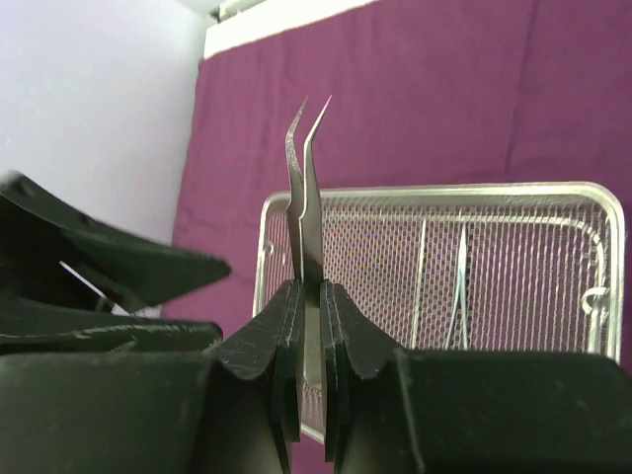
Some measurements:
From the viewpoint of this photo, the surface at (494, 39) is 36 cm away.
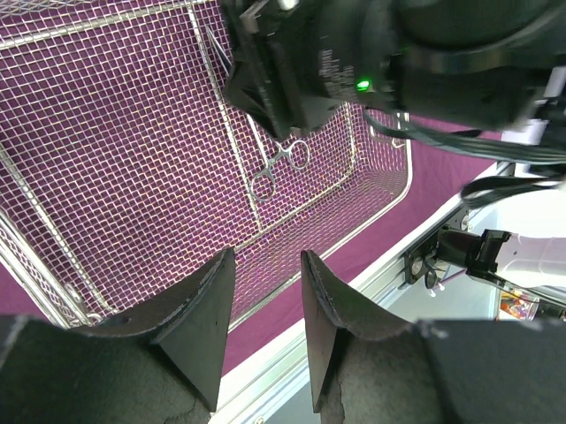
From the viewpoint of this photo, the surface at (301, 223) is 39 cm away.
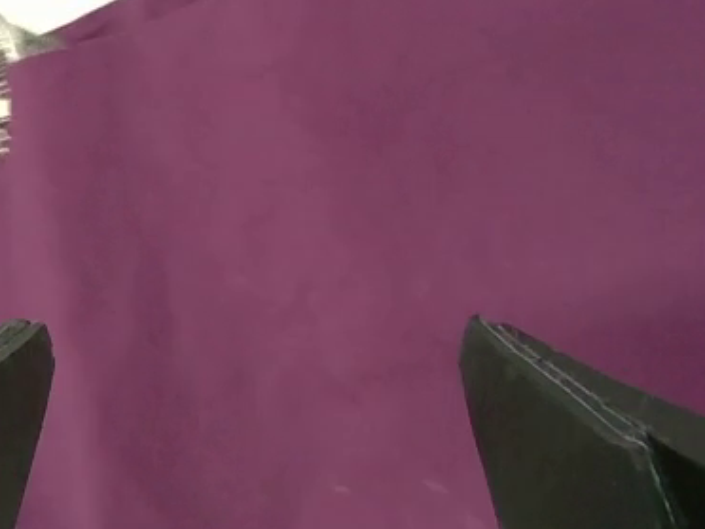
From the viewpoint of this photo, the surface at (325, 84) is 32 cm away.
